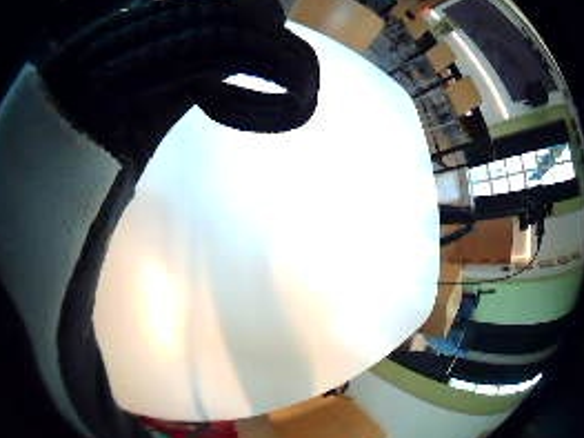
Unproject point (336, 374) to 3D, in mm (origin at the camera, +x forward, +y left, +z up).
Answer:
(250, -97, -311)

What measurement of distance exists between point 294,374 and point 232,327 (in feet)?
0.49

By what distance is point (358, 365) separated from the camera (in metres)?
0.27

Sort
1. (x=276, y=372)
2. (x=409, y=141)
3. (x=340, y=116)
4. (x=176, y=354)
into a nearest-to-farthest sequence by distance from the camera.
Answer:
(x=176, y=354)
(x=276, y=372)
(x=340, y=116)
(x=409, y=141)

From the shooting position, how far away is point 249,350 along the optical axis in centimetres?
17.9

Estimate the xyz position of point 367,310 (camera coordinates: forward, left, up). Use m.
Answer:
(0.286, -0.150, -0.175)

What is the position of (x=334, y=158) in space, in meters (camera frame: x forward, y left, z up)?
(0.267, -0.070, 0.099)

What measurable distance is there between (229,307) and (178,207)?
0.13m

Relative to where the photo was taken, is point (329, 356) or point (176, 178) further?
point (329, 356)

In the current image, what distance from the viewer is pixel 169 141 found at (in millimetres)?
149

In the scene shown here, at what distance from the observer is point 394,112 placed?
1.325 feet

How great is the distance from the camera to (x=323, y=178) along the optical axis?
252 millimetres

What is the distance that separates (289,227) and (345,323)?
207 mm

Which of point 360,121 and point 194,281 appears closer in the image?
point 194,281

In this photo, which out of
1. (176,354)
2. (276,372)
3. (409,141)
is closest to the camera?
(176,354)

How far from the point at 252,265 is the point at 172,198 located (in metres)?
0.12

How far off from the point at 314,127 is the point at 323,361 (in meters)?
0.40

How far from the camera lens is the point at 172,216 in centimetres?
15.0

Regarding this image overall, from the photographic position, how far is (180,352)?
13.5cm

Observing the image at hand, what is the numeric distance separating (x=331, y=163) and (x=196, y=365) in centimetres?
35.0

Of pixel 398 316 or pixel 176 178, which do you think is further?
pixel 398 316

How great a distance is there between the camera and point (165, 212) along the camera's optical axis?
0.479 feet

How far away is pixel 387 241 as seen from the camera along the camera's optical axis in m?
0.32
